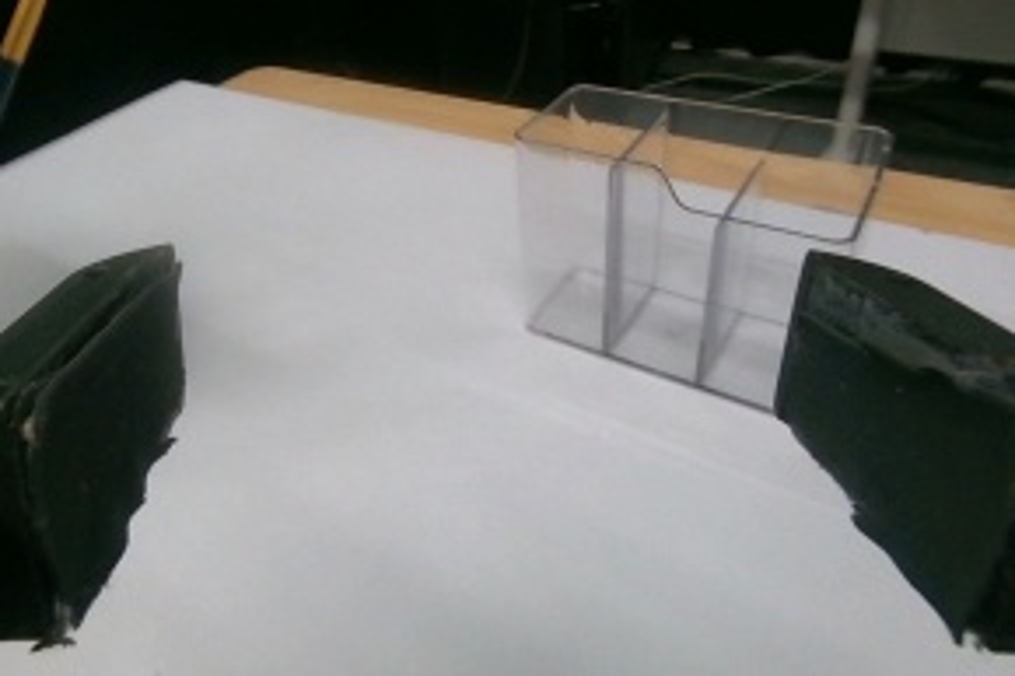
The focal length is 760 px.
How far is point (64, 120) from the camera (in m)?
1.31
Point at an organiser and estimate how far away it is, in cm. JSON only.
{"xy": [680, 208], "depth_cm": 27.9}
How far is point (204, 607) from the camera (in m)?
0.26
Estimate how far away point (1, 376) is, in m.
0.07
